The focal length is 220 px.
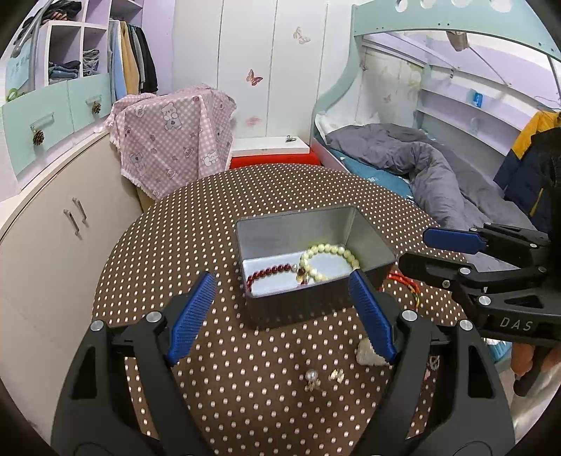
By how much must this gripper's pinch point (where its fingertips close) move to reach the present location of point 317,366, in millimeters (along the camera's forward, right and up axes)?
(29, 32, -99)

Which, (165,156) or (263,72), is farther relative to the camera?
(263,72)

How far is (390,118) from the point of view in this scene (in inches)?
67.45

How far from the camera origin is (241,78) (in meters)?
1.33

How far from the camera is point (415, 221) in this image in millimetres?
342

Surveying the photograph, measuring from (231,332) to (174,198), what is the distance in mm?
267

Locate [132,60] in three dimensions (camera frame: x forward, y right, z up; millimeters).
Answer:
(735, -818, 861)

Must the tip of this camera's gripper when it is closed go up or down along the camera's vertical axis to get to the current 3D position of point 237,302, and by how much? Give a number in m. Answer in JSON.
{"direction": "down", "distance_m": 0.054}

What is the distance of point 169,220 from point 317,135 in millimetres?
1509

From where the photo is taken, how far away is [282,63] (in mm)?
1315

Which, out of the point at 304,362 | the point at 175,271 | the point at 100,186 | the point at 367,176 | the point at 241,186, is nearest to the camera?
the point at 304,362

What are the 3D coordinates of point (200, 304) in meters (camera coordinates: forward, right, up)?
(0.090, -0.038, -0.040)

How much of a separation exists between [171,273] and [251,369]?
147mm

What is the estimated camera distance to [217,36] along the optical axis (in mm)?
1082

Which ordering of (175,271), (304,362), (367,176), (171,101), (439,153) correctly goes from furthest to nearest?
(367,176) → (439,153) → (171,101) → (175,271) → (304,362)

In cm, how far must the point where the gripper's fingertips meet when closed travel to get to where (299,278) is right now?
11.5

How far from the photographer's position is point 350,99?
157.1 centimetres

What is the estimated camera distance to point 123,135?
0.74 meters

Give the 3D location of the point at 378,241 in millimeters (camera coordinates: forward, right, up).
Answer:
(209, 100, -24)

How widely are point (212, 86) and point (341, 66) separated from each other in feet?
3.34

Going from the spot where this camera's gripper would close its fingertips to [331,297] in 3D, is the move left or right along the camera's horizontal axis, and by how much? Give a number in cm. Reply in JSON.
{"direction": "right", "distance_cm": 4.4}

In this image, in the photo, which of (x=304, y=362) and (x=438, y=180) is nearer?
(x=304, y=362)

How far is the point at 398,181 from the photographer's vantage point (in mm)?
1081

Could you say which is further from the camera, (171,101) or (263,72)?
(263,72)

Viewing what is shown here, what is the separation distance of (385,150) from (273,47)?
3.533 ft

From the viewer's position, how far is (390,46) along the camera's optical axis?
49.11 inches

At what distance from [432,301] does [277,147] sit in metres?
1.39
